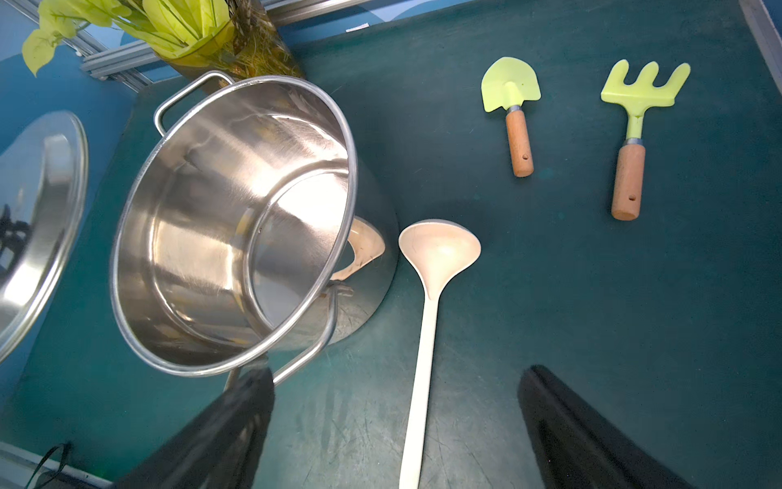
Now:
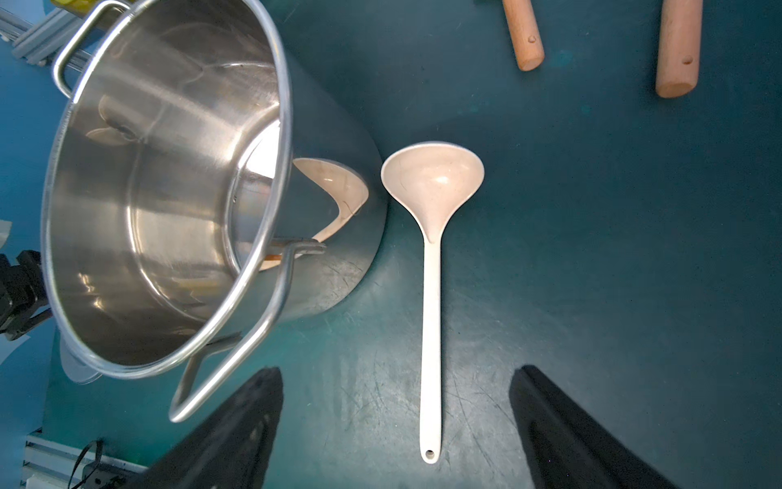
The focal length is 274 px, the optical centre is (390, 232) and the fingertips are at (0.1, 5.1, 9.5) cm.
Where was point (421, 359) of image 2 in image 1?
[410, 402]
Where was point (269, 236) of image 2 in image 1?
[326, 278]
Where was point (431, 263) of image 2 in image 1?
[429, 317]
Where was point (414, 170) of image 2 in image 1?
[425, 238]
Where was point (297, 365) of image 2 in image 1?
[293, 393]
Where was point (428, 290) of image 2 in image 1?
[424, 340]
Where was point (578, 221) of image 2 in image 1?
[549, 301]
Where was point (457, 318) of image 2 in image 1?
[444, 369]
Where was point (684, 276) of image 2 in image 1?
[627, 360]
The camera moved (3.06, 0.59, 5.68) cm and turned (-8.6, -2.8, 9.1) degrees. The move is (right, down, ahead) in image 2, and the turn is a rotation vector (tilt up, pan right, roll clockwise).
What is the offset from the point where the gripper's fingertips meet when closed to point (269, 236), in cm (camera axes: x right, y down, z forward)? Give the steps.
Match in image 1: (326, 278)
Lens distortion: small
With the camera's turn undone = (326, 278) rotated by (8.6, 2.8, -9.1) degrees = (345, 245)
Disparity in x = 345 - 269 = 76 px
Pixels from centre = 345 - 390 = -45 px
Depth = (focal length * move right - pixels from centre * move ahead) / disparity = (274 * 3.06 - (-45) * 5.68) / 76 = (838.44 - (-255.6)) / 76 = 1094.04 / 76 = 14.4 cm
Right of the camera = (x - centre x) * depth / focal length = (269 - 390) * 14.4 / 274 = -6.4 cm
Down from the camera = (y - centre y) * depth / focal length = (236 - 232) * 14.4 / 274 = 0.2 cm
From the fingertips = (right, down, depth) - fingertips = (-6.4, 0.2, 14.4) - (0.1, 5.1, 9.5) = (-6.5, -4.9, 4.9) cm
Would closing now pinch that exact spot? no
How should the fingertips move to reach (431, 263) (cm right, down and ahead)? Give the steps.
Match in image 1: (429, 317)
Lens distortion: small, but non-square pixels can throw off triangulation
Depth by eye: about 27.6 cm
Right of the camera: about 4.2 cm
Down from the camera: about 2.8 cm
From the fingertips = (right, down, depth) - fingertips = (4.2, 2.8, 27.6) - (0.1, 5.1, 9.5) = (4.1, -2.3, 18.1) cm
Would closing now pinch that exact spot? no
